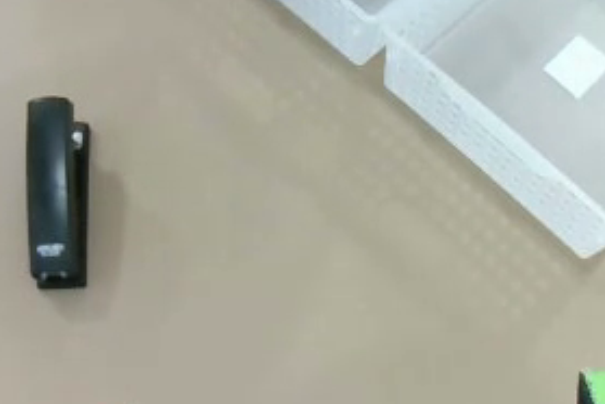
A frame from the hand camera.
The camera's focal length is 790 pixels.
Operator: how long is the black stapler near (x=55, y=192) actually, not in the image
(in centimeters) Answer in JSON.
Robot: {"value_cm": 11.9}
